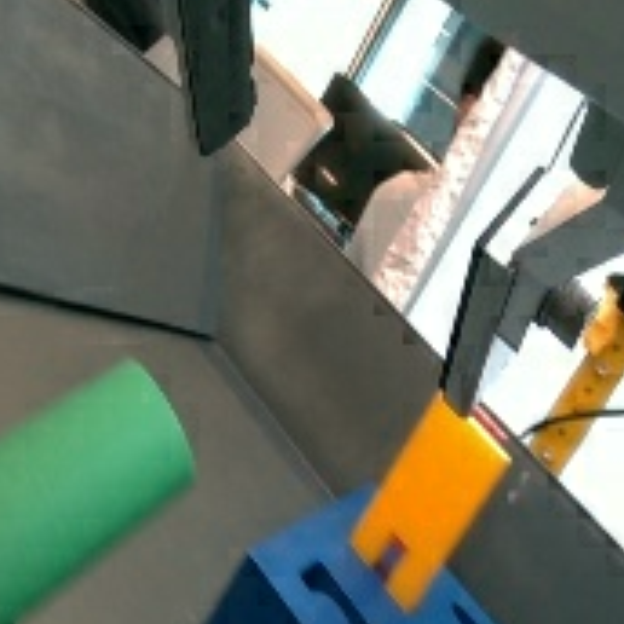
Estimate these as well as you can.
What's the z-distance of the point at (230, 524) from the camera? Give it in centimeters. approx. 40.0 centimeters
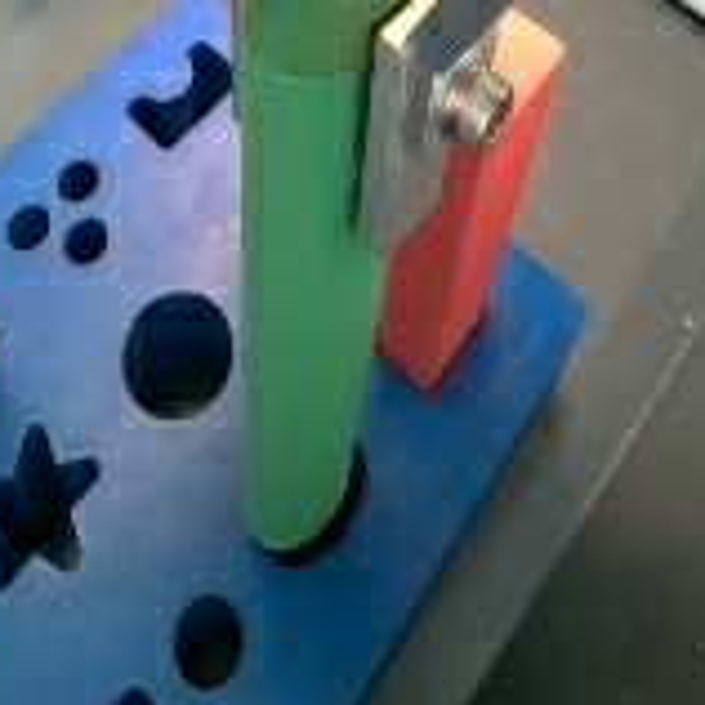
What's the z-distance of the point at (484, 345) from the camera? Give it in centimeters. approx. 27.9 centimeters
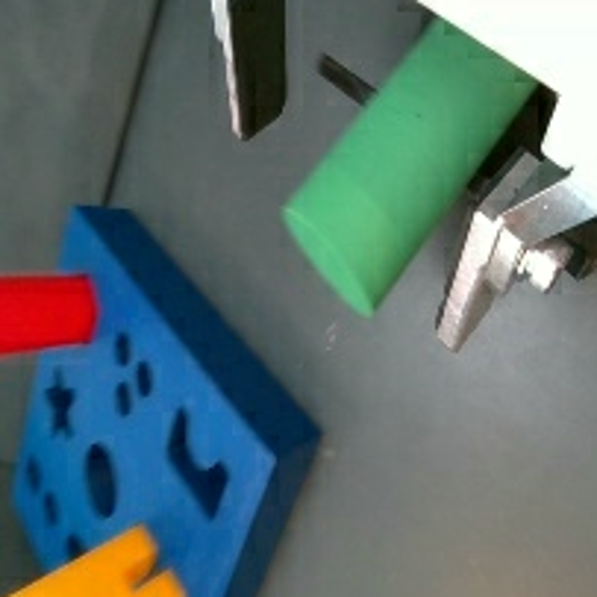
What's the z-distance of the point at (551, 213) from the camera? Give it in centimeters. approx. 9.4 centimeters
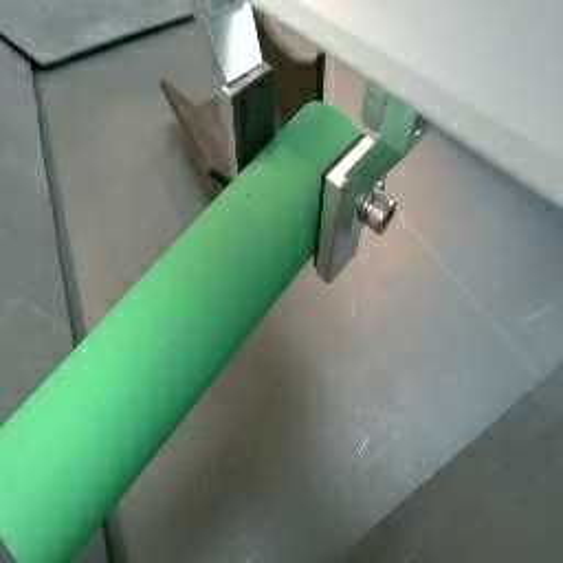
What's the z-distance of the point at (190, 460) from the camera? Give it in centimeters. approx. 19.8 centimeters
